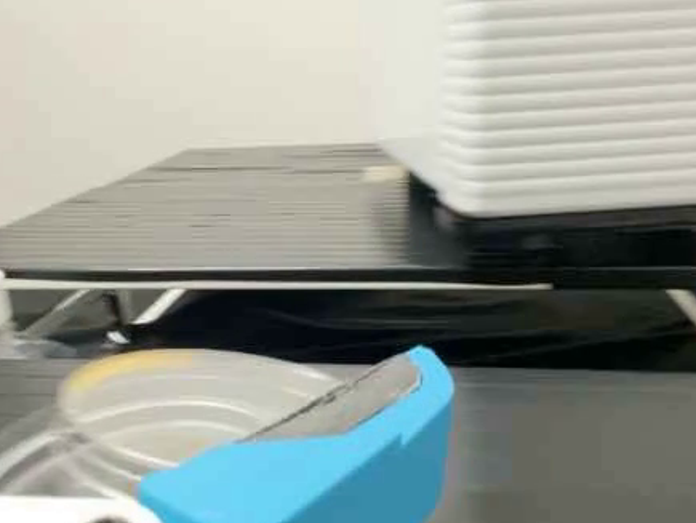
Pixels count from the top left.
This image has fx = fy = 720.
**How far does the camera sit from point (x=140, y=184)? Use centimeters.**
The camera is separated from point (x=140, y=184) by 70.6 cm.

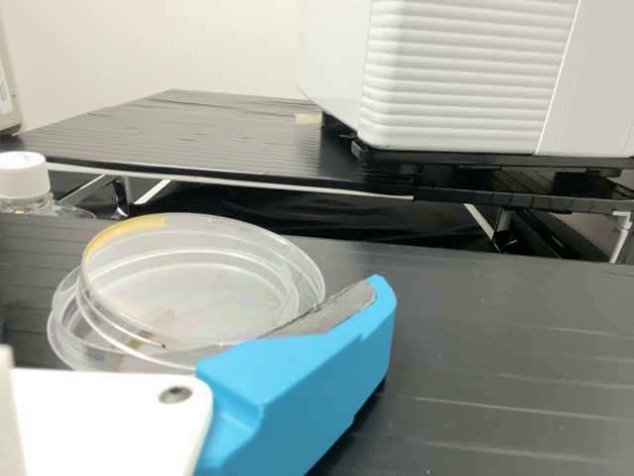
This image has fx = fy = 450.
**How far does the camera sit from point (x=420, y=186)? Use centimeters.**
The camera is separated from point (x=420, y=186) by 38.5 cm.

